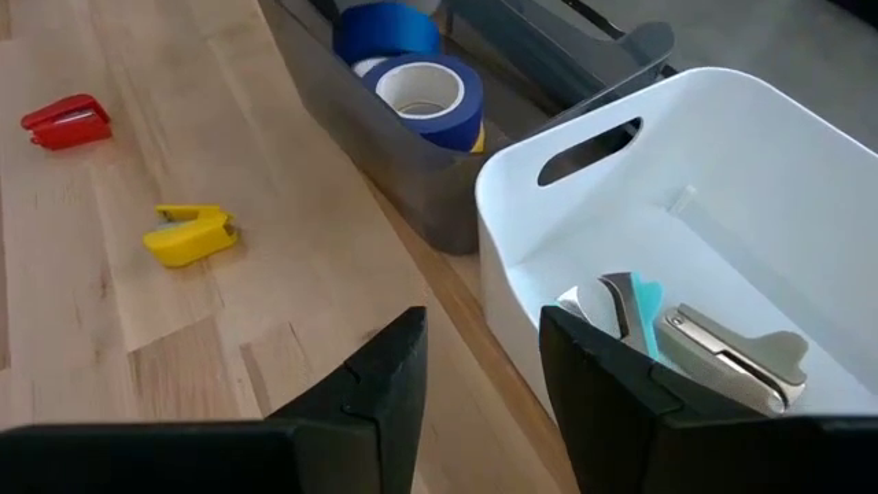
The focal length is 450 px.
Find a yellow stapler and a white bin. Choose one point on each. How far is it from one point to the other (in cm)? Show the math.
Yellow stapler: pixel (196, 232), depth: about 21.5 cm
White bin: pixel (727, 207), depth: about 21.5 cm
Difference in the image plane: about 25.8 cm
Depth difference = 21.5 - 21.5 = 0.0 cm
Total distance = sqrt(difference in the image plane^2 + depth difference^2) = sqrt(25.8^2 + 0.0^2) = 25.8 cm
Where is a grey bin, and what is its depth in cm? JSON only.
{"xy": [556, 73], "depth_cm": 28.4}
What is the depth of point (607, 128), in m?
0.179
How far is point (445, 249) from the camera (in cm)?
23.0
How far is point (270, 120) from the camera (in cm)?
28.4
